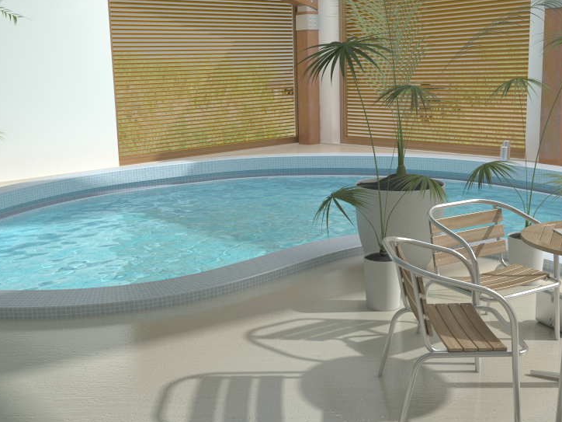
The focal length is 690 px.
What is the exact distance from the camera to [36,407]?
10.5 feet

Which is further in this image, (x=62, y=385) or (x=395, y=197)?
(x=395, y=197)

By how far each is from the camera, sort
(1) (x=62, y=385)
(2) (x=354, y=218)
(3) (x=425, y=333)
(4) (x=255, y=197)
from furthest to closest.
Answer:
(4) (x=255, y=197)
(2) (x=354, y=218)
(1) (x=62, y=385)
(3) (x=425, y=333)

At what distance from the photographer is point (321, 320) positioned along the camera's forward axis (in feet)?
13.9

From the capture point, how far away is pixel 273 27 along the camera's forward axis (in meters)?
13.5

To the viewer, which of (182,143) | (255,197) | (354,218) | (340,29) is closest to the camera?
(354,218)

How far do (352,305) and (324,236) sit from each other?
286 centimetres

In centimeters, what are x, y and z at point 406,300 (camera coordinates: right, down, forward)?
(60, 43, 335)

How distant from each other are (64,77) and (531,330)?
27.0 feet

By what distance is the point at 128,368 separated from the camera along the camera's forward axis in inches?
142

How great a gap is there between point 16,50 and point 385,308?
7.51 m

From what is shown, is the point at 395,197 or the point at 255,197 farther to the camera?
the point at 255,197

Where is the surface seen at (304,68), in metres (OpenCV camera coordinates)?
(0.45, -2.74, 13.21)

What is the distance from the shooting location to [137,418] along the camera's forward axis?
10.1 ft

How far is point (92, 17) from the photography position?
10390 millimetres

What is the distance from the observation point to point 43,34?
9.91m

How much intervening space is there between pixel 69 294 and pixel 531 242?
294 cm

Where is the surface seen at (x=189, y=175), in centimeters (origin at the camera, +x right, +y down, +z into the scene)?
(-146, -57, 1086)

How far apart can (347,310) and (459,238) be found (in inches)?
42.2

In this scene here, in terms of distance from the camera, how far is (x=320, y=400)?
10.6 ft

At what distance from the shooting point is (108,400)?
128 inches

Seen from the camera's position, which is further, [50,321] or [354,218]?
[354,218]

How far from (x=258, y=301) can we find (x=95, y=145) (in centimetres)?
691
